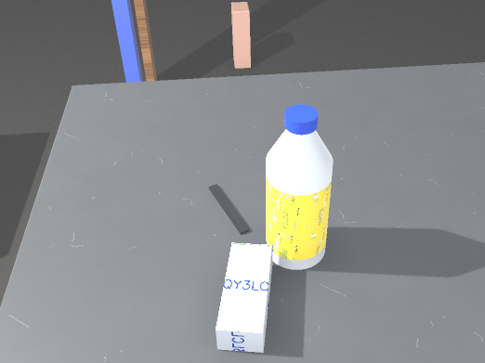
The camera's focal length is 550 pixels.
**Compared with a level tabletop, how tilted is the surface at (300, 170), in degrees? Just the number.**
61

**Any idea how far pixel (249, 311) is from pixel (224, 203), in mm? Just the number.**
179

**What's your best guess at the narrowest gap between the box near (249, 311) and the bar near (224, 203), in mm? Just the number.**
41

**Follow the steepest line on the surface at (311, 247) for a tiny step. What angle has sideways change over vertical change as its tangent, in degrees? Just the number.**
0

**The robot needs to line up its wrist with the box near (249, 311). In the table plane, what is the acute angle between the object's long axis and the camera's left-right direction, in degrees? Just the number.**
83

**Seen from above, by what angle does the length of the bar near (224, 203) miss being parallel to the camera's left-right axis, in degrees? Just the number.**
64

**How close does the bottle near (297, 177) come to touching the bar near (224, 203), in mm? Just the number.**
24

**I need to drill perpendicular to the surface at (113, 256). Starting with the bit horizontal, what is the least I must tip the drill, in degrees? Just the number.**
90

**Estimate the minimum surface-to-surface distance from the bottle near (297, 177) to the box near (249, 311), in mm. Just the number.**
4

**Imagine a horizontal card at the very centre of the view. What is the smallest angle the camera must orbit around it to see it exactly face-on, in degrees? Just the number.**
50

